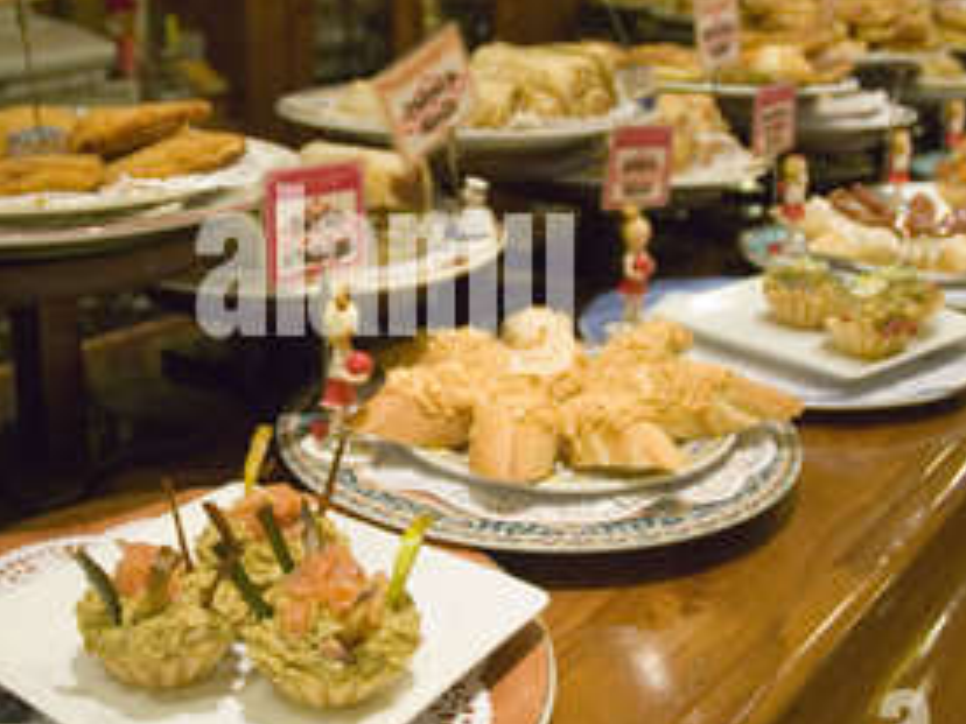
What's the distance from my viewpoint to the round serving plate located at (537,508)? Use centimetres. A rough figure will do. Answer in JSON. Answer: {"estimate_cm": 97}
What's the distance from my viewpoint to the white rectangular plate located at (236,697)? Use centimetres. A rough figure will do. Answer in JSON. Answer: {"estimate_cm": 78}
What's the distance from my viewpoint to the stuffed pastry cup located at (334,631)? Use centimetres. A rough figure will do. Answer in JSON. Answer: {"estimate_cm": 76}
